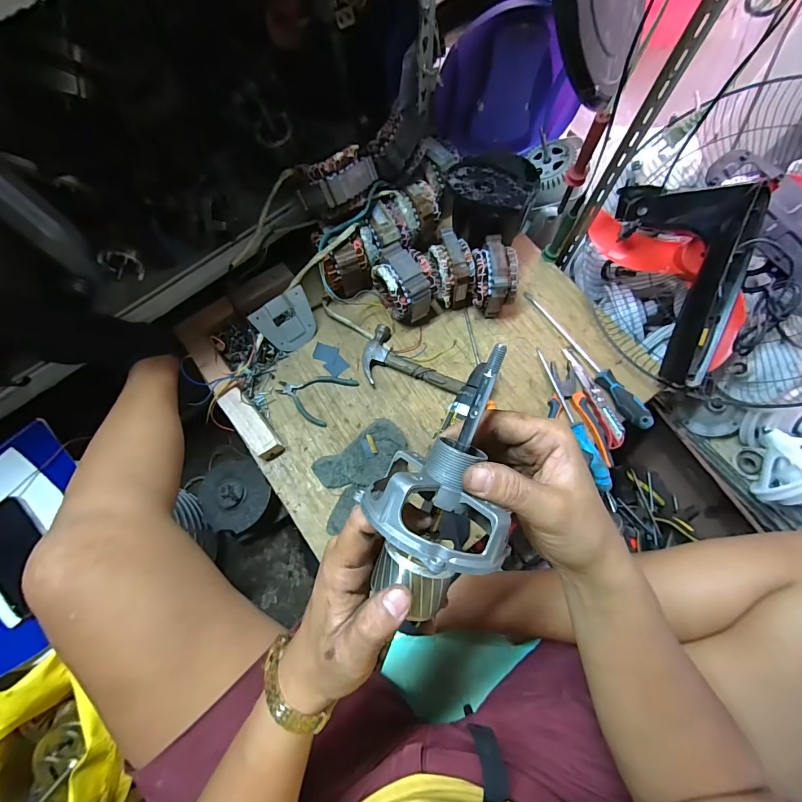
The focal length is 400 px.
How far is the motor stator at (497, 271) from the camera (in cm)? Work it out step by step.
Edge pixels: (494, 235), (495, 318)
Real size across the line of sight: about 14.4 cm
Apparent size = sqrt((495 - 494)^2 + (318 - 235)^2) = 83 px
Depth = focal length * real size / apparent size = 400 * 14.4 / 83 = 69.4 cm
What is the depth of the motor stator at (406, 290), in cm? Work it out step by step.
Edge pixels: (383, 248), (426, 319)
Real size across the line of sight: about 14.3 cm
Apparent size = sqrt((426 - 383)^2 + (319 - 248)^2) = 83 px
Depth = focal length * real size / apparent size = 400 * 14.3 / 83 = 68.9 cm
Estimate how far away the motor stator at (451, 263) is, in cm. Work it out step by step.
Edge pixels: (445, 228), (459, 309)
Real size across the line of sight: about 14.4 cm
Apparent size = sqrt((459 - 445)^2 + (309 - 228)^2) = 82 px
Depth = focal length * real size / apparent size = 400 * 14.4 / 82 = 70.2 cm
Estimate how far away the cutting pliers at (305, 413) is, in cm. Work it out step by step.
Edge pixels: (279, 383), (358, 383)
Real size across the line of sight: about 13.7 cm
Apparent size = 358 - 279 = 79 px
Depth = focal length * real size / apparent size = 400 * 13.7 / 79 = 69.4 cm
